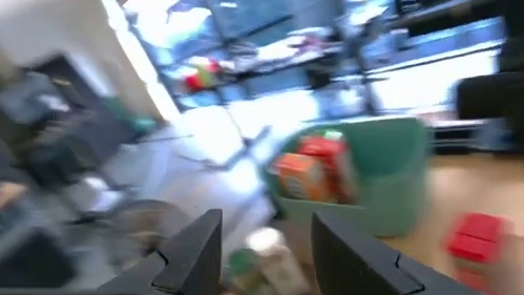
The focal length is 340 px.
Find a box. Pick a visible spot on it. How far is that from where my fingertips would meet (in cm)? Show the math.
Where the fingertips would meet: at (265, 224), depth ≈ 11.0 cm
Box: at (301, 176), depth ≈ 57.9 cm
Forward = object depth - fingertip depth = 57.9 - 11.0 = 46.9 cm
Right of the fingertips ≈ 10.5 cm
Down from the fingertips ≈ 0.1 cm
Total distance = √(forward² + right² + down²) = √(46.9² + 10.5² + 0.1²) = 48.1 cm
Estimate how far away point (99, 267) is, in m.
2.60
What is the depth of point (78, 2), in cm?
409.3
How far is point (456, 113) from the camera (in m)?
0.26
